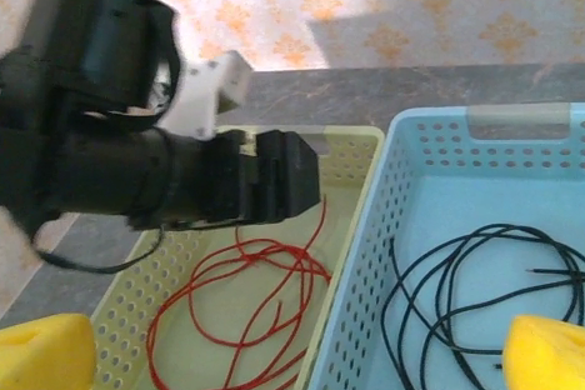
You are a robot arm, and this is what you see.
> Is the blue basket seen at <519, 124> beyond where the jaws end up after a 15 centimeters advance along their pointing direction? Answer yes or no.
yes
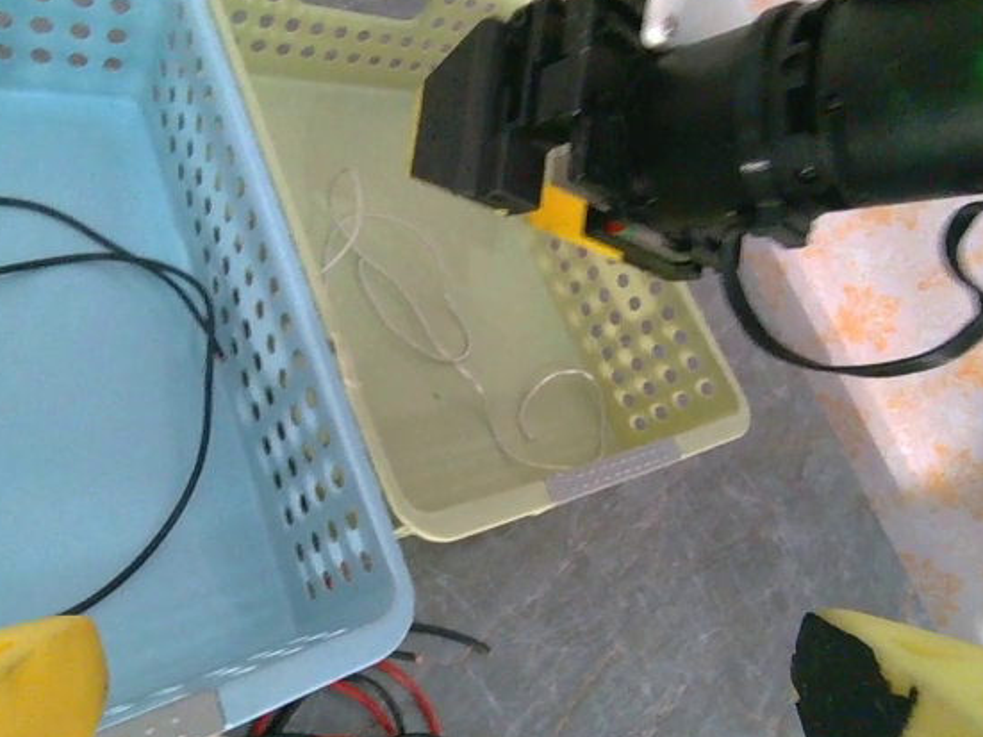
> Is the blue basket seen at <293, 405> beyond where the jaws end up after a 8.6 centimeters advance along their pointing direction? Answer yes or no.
yes
